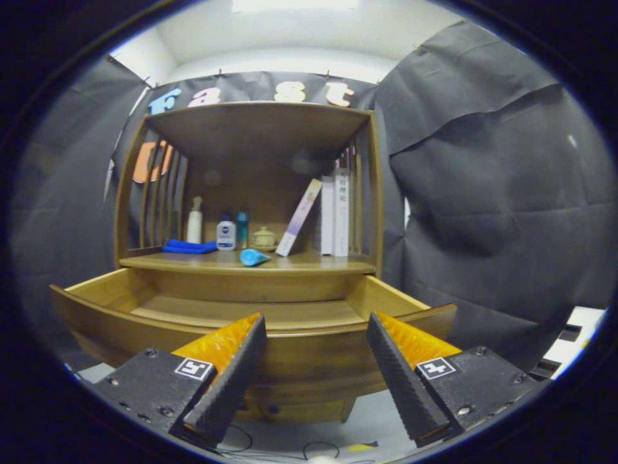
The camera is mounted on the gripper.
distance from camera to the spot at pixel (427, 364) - 2.4 inches
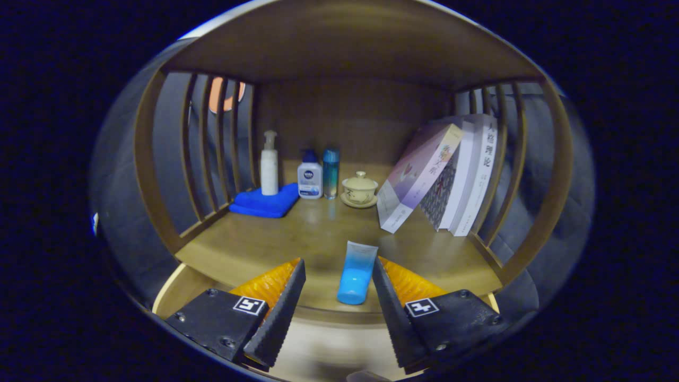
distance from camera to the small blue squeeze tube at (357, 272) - 6.2 inches
